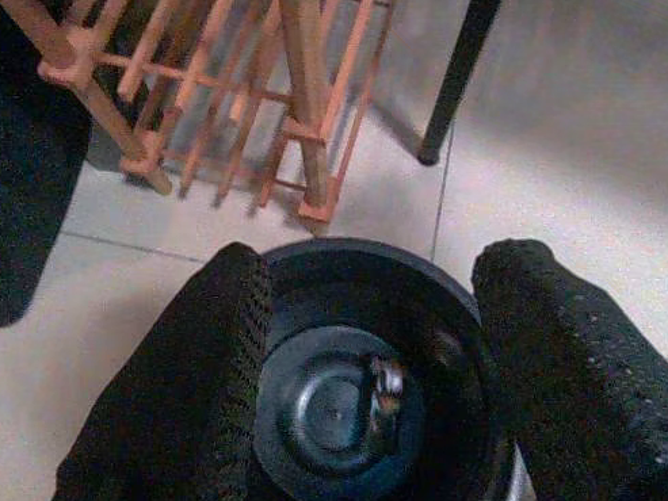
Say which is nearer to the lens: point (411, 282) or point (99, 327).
Point (411, 282).
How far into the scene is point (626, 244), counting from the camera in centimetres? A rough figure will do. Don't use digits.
Sixty-four centimetres.
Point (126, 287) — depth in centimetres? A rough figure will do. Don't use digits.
Sixty-three centimetres.
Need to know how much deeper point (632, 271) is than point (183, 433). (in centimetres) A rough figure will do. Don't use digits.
Fifty-seven centimetres.
